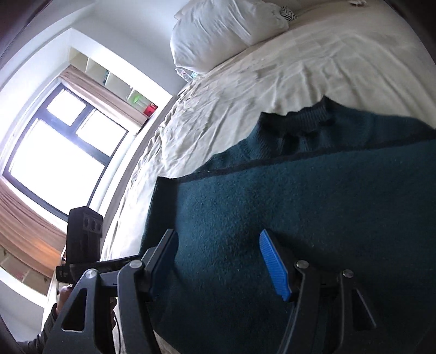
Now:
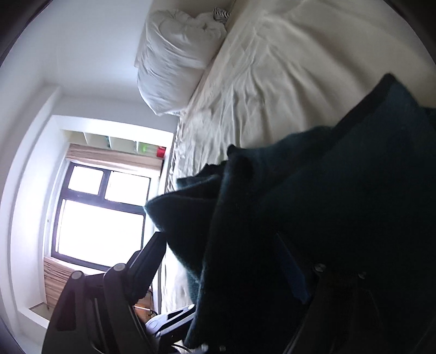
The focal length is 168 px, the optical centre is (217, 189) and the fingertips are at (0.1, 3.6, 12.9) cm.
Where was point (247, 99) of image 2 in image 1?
[328, 77]
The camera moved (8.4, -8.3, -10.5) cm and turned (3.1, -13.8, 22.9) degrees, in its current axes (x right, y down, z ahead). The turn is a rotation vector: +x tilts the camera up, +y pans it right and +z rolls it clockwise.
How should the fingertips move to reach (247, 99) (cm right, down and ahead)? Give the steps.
Match in image 1: (328, 77)
Lens distortion: too large to triangulate
Estimated depth ≈ 25.9 cm
Right of the camera ≈ 5.3 cm
Down from the camera ≈ -15.7 cm
Offset = (right, down, depth) - fingertips = (5.3, -15.7, 25.9) - (0.1, 3.6, 12.9) = (5.2, -19.3, 13.0) cm
Between the fingers? no
